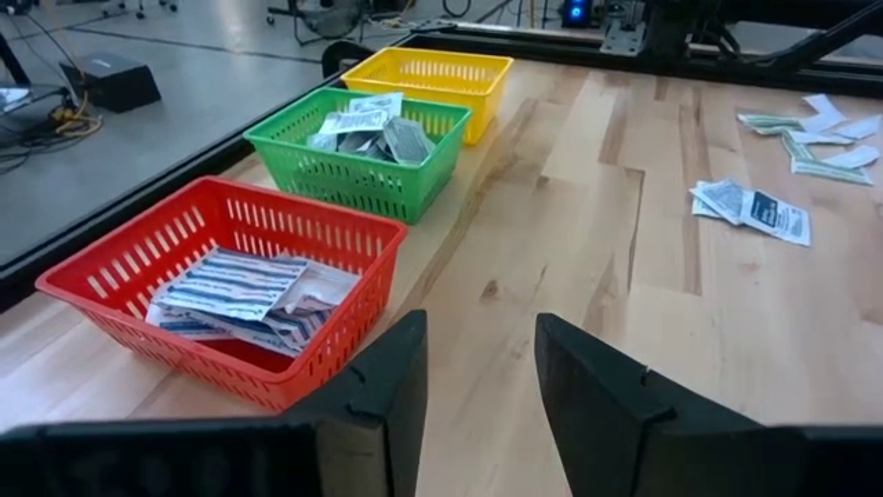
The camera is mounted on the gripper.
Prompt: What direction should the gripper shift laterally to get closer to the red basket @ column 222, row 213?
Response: Left.

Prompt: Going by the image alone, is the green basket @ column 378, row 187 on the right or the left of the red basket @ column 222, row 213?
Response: Right.

